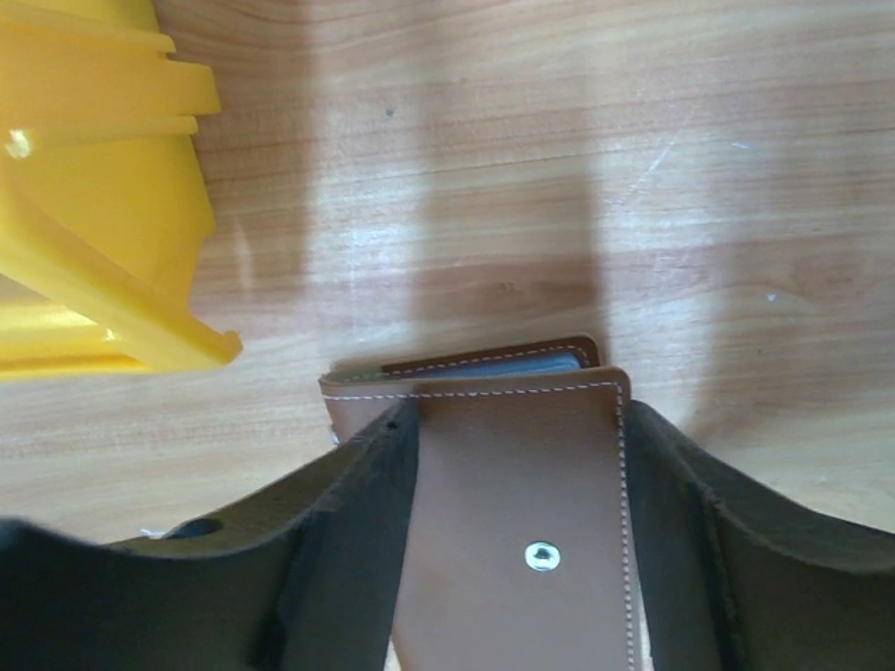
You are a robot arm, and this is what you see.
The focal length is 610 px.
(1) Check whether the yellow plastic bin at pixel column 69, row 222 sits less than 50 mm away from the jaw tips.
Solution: nope
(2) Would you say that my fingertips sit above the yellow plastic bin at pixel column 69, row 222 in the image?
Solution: nope
